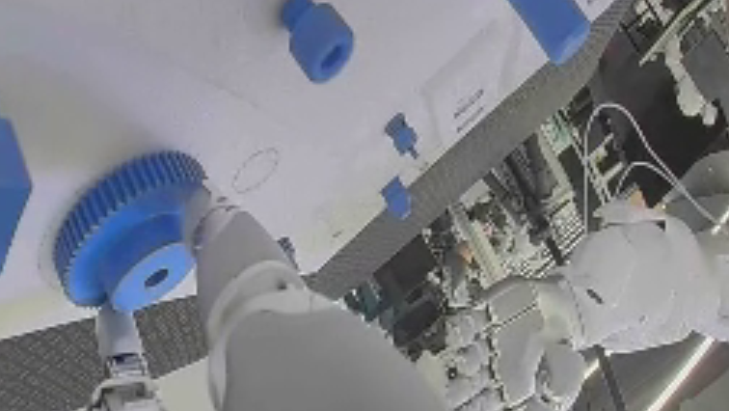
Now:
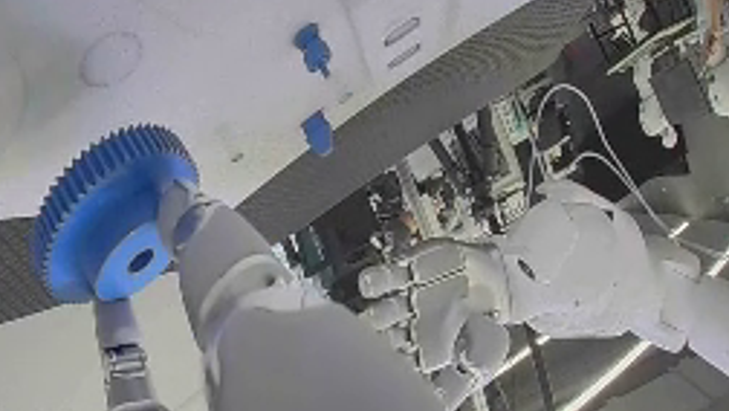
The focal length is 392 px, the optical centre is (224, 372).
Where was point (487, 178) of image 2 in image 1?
[540, 201]
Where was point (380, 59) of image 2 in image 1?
[450, 128]
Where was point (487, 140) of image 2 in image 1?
[537, 165]
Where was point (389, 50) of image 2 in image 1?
[457, 119]
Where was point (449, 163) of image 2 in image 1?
[502, 191]
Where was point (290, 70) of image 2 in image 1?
[381, 154]
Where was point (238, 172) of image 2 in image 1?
[329, 241]
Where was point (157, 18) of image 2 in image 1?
[294, 135]
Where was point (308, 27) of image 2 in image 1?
[396, 116]
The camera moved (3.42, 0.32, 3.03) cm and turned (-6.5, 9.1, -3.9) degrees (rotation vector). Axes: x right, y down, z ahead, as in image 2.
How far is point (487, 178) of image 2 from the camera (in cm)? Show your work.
Same point in image 1: (540, 201)
Lens distortion: too large to triangulate
Estimated depth ≈ 65.3 cm
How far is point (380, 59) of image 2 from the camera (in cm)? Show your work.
Same point in image 1: (450, 128)
Lens distortion: too large to triangulate
Estimated depth ≈ 20.9 cm
